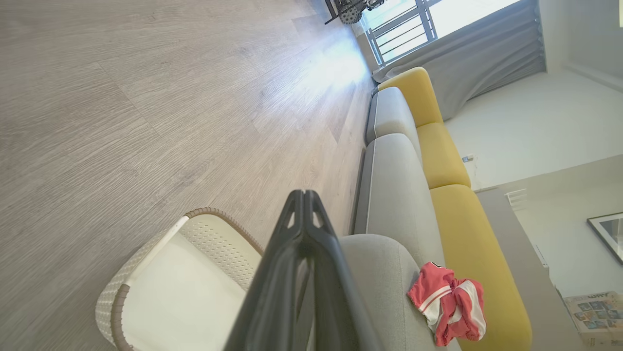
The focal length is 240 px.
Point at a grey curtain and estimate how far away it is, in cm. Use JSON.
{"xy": [477, 64], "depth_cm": 308.4}
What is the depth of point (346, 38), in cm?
275.8
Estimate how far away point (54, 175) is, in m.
0.361
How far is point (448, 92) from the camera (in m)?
3.275
